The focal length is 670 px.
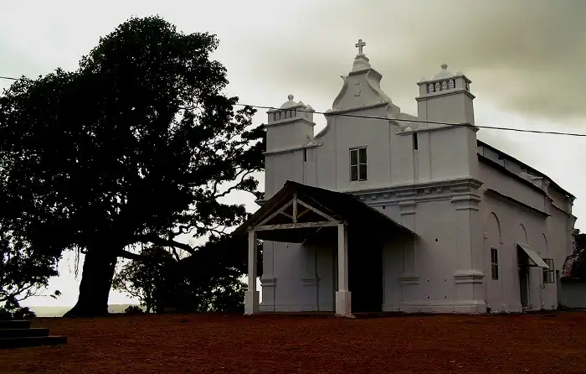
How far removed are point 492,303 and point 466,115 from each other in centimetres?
647

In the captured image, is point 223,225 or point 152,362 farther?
point 223,225

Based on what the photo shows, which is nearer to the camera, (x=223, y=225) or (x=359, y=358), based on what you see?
(x=359, y=358)

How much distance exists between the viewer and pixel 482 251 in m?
22.6

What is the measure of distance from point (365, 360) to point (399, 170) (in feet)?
47.3

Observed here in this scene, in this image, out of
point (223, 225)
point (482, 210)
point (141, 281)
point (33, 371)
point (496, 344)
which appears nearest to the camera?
point (33, 371)

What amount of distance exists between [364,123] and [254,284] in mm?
7304

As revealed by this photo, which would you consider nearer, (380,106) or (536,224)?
(380,106)

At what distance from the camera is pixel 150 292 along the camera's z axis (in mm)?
36500

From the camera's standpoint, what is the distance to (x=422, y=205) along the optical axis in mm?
23156

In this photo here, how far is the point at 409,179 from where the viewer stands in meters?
23.5

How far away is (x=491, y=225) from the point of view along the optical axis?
942 inches

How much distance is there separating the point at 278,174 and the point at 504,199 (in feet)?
28.8

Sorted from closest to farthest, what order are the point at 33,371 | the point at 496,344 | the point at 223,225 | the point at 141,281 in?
the point at 33,371
the point at 496,344
the point at 223,225
the point at 141,281

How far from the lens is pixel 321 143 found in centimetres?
2589

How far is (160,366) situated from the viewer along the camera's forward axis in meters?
9.63

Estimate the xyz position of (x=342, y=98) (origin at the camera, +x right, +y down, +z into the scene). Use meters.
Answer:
(1.91, -3.39, 25.56)

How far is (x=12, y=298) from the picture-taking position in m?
32.7

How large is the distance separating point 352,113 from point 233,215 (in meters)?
7.09

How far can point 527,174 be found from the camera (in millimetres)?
32688

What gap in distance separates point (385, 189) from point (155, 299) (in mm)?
16297

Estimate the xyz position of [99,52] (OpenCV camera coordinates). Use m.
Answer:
(-7.85, -5.44, 27.00)

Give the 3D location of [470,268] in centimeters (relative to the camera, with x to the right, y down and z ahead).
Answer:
(584, 268, 2191)
